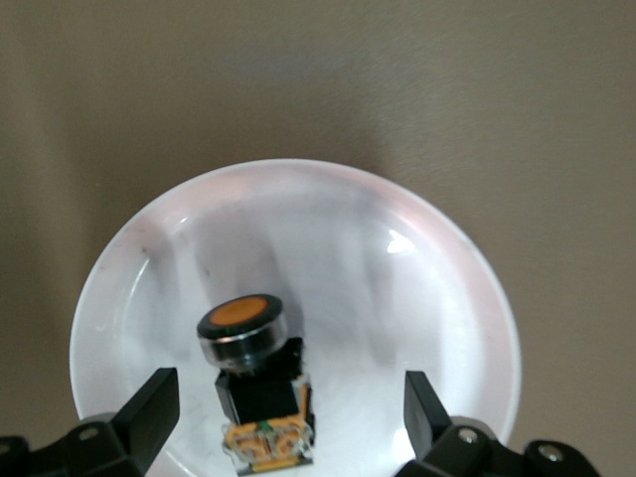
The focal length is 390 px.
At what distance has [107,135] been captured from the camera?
0.514 feet

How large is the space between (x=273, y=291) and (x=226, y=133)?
0.225 ft

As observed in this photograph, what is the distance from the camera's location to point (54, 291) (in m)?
0.17

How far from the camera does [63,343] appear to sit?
17.6 cm

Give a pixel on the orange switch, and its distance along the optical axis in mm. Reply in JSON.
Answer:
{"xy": [252, 383], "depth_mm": 146}

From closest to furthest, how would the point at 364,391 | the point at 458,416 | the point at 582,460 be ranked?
the point at 582,460
the point at 458,416
the point at 364,391

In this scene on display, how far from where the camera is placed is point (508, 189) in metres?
0.16

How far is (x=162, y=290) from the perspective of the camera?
165 millimetres

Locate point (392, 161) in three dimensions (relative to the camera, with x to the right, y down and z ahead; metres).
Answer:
(0.029, -0.032, 0.157)

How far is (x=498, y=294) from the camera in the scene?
15.0 centimetres

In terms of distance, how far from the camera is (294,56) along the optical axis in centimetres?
14.9

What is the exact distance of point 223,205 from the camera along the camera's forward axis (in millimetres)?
153

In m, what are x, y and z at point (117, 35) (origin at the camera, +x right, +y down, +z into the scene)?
(-0.079, -0.080, 0.149)

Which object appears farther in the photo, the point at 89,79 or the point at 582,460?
the point at 89,79

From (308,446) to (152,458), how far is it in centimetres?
5.9

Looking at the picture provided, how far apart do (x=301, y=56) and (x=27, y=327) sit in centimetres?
17.1

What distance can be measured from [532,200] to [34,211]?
0.21m
